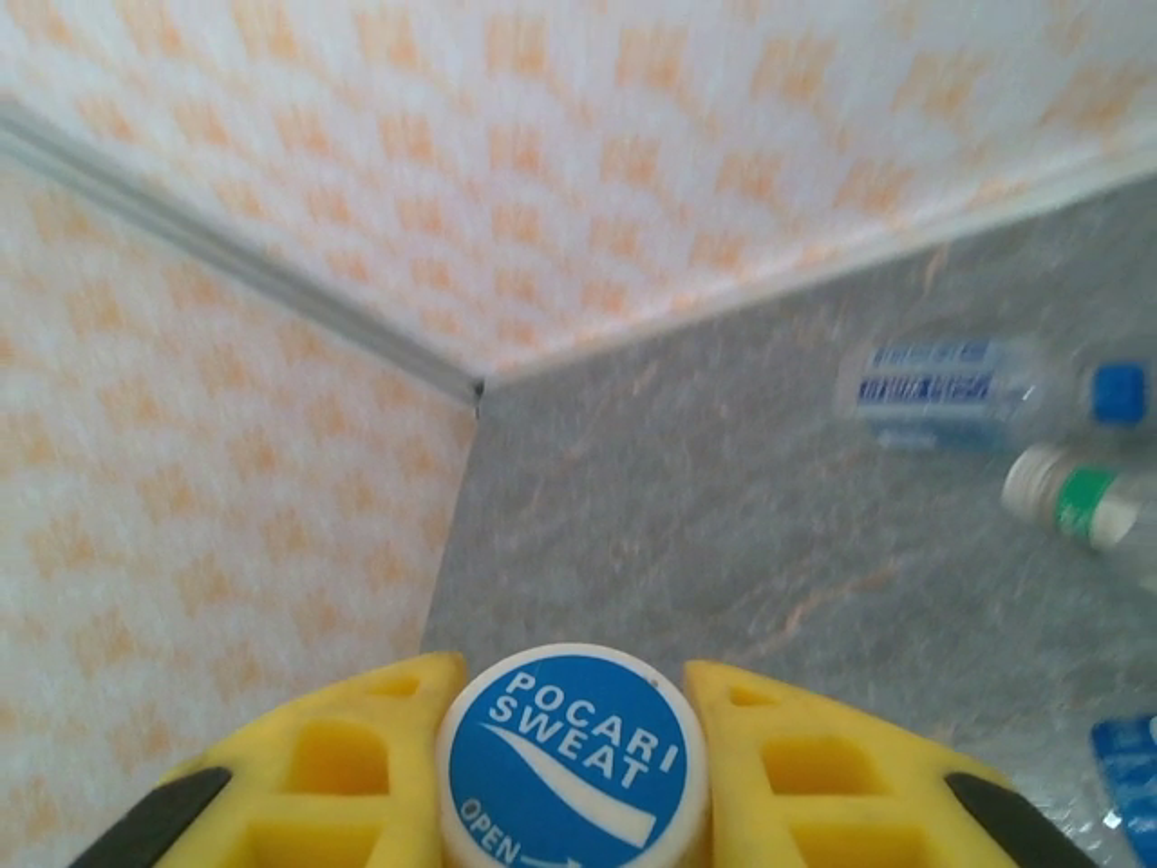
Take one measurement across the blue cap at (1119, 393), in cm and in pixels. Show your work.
Real size ≈ 3.1 cm
Opposite edges: (1119, 364), (1119, 424)
Size in the image = 424 - 364 = 60 px
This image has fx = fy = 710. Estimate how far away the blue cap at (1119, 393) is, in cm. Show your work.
Distance = focal length · real size / size in the image = 710 · 3.1 / 60 = 36.7 cm
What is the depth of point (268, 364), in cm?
77.8
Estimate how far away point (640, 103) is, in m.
0.511
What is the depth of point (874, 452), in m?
0.487
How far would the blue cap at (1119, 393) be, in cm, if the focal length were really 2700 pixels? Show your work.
Distance = focal length · real size / size in the image = 2700 · 3.1 / 60 = 139.5 cm
